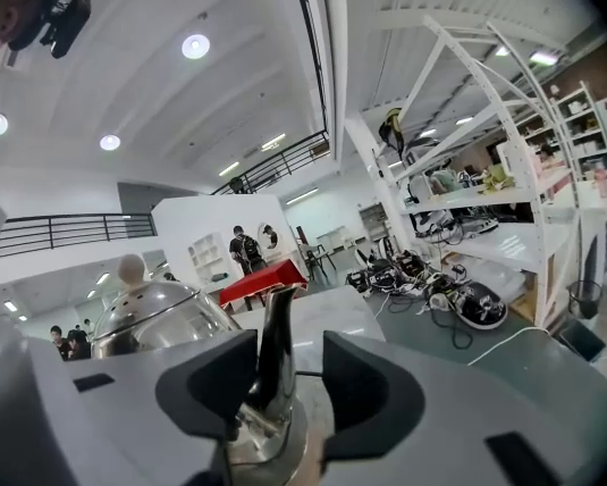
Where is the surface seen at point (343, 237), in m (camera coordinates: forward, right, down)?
(5.926, 1.382, -0.179)

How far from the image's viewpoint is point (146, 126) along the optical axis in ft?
11.426

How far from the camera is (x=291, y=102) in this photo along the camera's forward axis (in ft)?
18.499

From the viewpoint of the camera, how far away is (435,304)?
1.181 m

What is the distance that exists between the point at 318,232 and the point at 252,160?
5.516 m

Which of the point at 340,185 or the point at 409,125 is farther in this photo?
the point at 340,185

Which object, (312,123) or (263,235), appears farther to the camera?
(312,123)

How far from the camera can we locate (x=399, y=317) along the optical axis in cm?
132.6

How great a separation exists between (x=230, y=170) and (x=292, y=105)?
449.8 centimetres

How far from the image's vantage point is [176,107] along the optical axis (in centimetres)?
356.5

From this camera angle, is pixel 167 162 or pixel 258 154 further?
pixel 258 154

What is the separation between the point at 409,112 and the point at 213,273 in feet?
15.479

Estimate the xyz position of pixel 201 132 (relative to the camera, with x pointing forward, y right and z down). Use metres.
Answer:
(5.037, -3.659, -4.134)

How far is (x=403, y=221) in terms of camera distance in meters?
2.384

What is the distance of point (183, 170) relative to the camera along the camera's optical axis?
6240 millimetres

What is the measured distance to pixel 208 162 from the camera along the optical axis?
6.840 m

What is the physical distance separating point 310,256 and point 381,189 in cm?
199.5

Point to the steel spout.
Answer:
[274,348]
